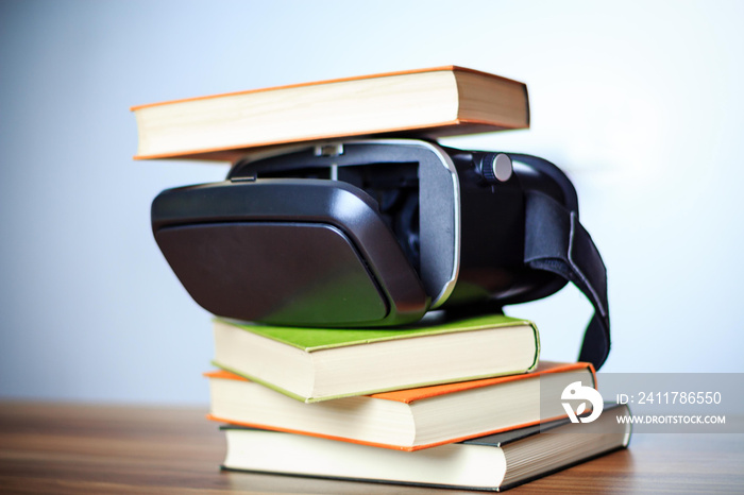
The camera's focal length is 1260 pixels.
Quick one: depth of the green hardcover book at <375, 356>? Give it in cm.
Depth: 60.7 cm.
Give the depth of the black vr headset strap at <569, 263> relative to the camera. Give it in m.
Close to 0.658 m.
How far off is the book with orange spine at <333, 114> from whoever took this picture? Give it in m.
Somewhere near 0.628 m.
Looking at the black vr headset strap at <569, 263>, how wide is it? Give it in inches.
Maybe 1.4 in.
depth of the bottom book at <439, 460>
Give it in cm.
The camera is 60.9 cm from the bottom book at <439, 460>.
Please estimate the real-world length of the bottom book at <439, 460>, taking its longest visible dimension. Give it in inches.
Looks like 8.0 in.
